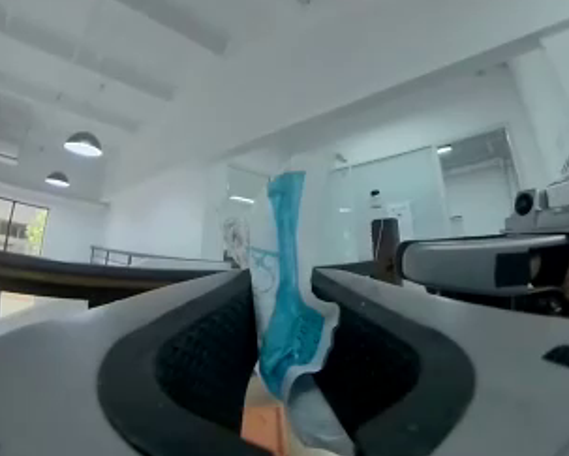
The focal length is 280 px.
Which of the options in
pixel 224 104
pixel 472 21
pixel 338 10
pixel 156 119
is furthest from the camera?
pixel 156 119

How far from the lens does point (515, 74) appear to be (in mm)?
2863

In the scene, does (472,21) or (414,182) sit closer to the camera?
(472,21)

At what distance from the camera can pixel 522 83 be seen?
2714 millimetres

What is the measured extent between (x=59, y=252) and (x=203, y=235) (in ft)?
16.899

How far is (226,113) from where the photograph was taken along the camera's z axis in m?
3.425

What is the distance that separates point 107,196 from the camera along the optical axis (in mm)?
6406

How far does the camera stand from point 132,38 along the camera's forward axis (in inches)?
123.09

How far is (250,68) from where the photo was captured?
3.177m

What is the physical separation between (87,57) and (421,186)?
555.3 centimetres

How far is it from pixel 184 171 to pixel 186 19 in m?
2.384

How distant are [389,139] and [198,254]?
3.390m

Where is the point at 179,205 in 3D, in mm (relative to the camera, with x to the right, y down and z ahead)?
(-1692, -311, 4471)

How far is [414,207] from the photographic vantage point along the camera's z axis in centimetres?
400.5

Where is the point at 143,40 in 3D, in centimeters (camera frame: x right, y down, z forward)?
(-208.5, -258.3, 319.6)

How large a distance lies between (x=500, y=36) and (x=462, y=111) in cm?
256.1

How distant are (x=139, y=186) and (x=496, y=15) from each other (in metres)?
6.167

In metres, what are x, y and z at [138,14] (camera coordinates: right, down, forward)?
(-1.953, -2.639, 2.690)

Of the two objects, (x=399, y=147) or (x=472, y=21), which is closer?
(x=472, y=21)

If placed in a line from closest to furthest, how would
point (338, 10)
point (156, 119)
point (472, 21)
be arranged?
1. point (472, 21)
2. point (338, 10)
3. point (156, 119)

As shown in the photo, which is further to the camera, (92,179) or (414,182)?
(92,179)

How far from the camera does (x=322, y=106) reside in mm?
2351

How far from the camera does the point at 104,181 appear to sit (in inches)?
264.07
